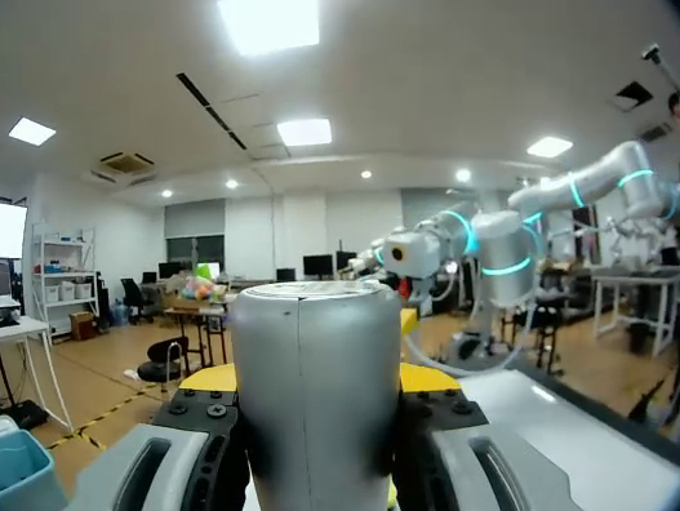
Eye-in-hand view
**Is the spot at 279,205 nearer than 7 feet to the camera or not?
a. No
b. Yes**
a

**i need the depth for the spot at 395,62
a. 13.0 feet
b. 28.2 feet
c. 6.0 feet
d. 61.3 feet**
c

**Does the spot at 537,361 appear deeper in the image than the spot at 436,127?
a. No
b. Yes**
a

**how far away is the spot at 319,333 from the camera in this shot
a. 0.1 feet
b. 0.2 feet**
b

